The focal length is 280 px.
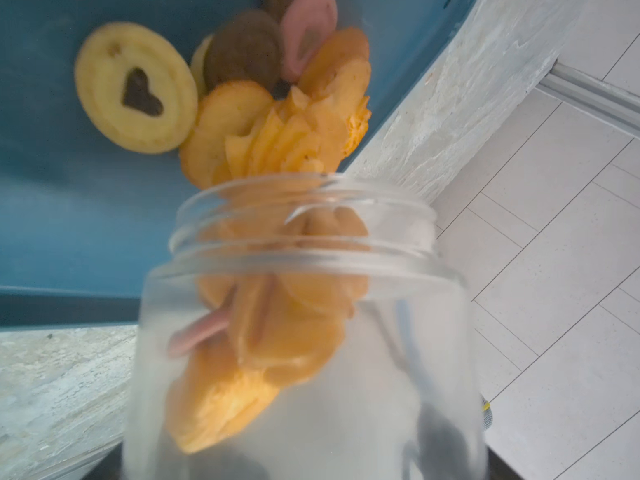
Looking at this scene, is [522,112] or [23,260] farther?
[522,112]

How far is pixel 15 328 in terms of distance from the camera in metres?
0.092

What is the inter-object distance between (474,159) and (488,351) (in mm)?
345

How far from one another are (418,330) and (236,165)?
0.073 metres

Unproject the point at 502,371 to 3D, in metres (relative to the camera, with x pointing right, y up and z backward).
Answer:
(0.324, -0.221, -0.505)

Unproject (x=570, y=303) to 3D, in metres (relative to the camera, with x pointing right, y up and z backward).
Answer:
(0.422, -0.101, -0.493)

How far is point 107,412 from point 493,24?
420mm

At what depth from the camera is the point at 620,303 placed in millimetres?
473

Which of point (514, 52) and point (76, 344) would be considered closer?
point (76, 344)

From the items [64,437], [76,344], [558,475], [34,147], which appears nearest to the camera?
[34,147]

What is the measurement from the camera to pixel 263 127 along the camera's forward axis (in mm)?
96

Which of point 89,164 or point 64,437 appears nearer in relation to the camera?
point 89,164

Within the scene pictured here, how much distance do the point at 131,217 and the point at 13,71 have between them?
0.053 m

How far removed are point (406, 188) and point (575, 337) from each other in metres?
0.395

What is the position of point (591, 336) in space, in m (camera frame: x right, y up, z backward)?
(0.441, -0.149, -0.476)

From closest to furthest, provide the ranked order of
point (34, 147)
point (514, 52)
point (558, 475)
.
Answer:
point (34, 147)
point (514, 52)
point (558, 475)

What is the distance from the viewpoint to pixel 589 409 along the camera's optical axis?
46.1 cm

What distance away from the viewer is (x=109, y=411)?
20.1cm

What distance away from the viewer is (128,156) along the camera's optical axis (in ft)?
0.301

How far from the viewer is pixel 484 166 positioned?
0.571 meters

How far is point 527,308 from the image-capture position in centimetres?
51.1

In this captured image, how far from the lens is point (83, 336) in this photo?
137 mm

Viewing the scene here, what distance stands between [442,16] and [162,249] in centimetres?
20.4
